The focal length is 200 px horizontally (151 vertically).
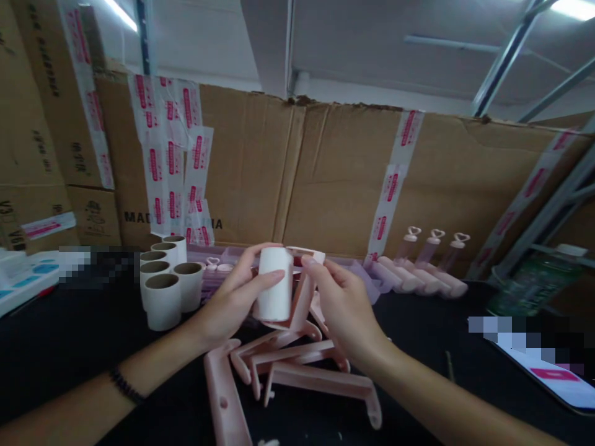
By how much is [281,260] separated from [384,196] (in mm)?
377

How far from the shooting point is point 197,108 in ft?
1.245

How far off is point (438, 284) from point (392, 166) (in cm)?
37.1

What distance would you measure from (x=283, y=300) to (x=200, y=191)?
14.63 inches

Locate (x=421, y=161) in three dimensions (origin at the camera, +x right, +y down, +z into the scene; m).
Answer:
(0.271, -0.179, 0.469)

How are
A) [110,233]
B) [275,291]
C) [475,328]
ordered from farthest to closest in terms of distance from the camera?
1. [110,233]
2. [475,328]
3. [275,291]

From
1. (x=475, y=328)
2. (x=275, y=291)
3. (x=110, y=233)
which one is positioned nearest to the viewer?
(x=275, y=291)

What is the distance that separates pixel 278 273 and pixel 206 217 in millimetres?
339

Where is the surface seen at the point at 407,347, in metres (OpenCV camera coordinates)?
(0.337, 0.510, 0.635)

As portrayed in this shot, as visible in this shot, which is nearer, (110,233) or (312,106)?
(312,106)

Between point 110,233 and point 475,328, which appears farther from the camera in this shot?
point 110,233

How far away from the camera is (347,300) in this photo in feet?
0.652

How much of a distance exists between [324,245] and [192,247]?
348 millimetres

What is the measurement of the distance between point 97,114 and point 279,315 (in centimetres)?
55.8

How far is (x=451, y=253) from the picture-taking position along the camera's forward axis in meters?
0.501

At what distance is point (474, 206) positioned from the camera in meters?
0.536

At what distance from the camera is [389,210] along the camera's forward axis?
51.9 cm

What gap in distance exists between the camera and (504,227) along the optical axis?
22.67 inches

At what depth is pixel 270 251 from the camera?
9.71 inches

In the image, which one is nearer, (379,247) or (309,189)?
(309,189)

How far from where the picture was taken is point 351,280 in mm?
226

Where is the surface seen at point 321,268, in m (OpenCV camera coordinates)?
(0.025, 0.065, 0.217)

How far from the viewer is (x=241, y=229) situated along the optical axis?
0.496 m
